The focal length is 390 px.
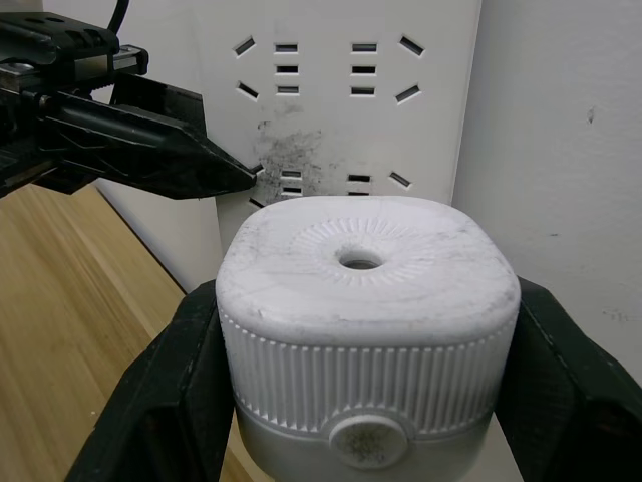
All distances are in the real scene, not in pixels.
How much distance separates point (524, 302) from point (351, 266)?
35 millimetres

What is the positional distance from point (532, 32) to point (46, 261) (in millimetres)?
498

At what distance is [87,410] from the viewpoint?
1.036 ft

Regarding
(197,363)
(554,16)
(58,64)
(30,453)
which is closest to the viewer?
(197,363)

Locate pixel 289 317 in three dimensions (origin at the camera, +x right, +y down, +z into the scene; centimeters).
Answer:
(-0.5, 1.2, 6.1)

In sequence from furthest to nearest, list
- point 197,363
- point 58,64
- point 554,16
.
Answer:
point 58,64 > point 554,16 > point 197,363

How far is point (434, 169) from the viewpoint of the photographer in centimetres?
13.2

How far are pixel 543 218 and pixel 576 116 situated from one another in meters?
0.03

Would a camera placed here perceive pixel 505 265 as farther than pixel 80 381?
No

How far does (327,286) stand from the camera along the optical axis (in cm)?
6.8

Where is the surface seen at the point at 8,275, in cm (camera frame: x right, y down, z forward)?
(-33.6, 3.7, 41.0)

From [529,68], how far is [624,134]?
0.109 feet

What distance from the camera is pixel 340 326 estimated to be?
0.06 meters

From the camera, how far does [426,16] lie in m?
0.11

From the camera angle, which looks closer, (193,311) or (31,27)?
(193,311)

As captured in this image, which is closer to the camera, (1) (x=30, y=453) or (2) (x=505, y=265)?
(2) (x=505, y=265)

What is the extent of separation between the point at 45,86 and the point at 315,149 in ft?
0.31

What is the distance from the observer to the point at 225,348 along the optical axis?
7.9 centimetres

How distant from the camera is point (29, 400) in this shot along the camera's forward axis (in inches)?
12.38

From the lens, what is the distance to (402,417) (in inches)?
2.54

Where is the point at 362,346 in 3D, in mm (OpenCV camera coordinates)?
(6, 16, 60)

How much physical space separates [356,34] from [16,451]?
0.36 m

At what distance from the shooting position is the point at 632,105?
10.7 cm
